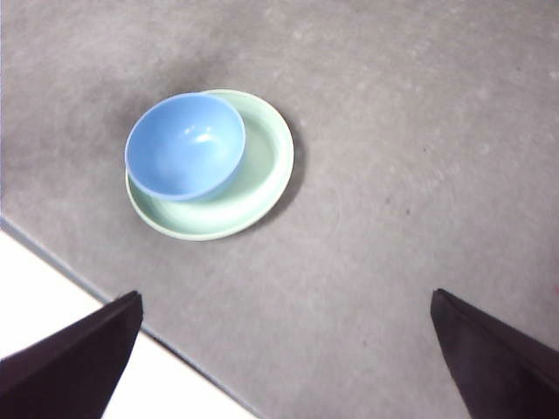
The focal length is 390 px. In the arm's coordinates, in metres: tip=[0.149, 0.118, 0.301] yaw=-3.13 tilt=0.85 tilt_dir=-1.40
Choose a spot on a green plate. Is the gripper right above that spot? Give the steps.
Green plate: pixel (216, 216)
Where the gripper would land: (337, 372)
Error right in the picture ~ -0.128 m
Error up in the picture ~ 0.163 m
Picture right, in the arm's axes = (cos(yaw), sin(yaw)) = (cos(-3.13), sin(-3.13)) = (-1.000, -0.012)
Picture up, in the arm's axes = (-sin(yaw), cos(yaw)) = (0.012, -1.000)
Move = error right * picture right + error up * picture up = -0.128 * (-1.000, -0.012) + 0.163 * (0.012, -1.000) = (0.130, -0.161) m
Target = tip + move = (0.149, 0.118) + (0.130, -0.161) = (0.279, -0.043) m
Length of the move = sqrt(0.130**2 + (-0.161)**2) = 0.207 m
Lined up (within 0.02 m)? 0.207 >= 0.02, so no
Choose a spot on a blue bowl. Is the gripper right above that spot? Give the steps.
Blue bowl: pixel (185, 144)
Where the gripper would land: (337, 372)
Error right in the picture ~ -0.171 m
Error up in the picture ~ 0.258 m
Picture right, in the arm's axes = (cos(yaw), sin(yaw)) = (cos(-3.13), sin(-3.13)) = (-1.000, -0.012)
Picture up, in the arm's axes = (-sin(yaw), cos(yaw)) = (0.012, -1.000)
Move = error right * picture right + error up * picture up = -0.171 * (-1.000, -0.012) + 0.258 * (0.012, -1.000) = (0.174, -0.256) m
Target = tip + move = (0.149, 0.118) + (0.174, -0.256) = (0.323, -0.138) m
Length of the move = sqrt(0.174**2 + (-0.256)**2) = 0.310 m
Lined up (within 0.02 m)? 0.310 >= 0.02, so no
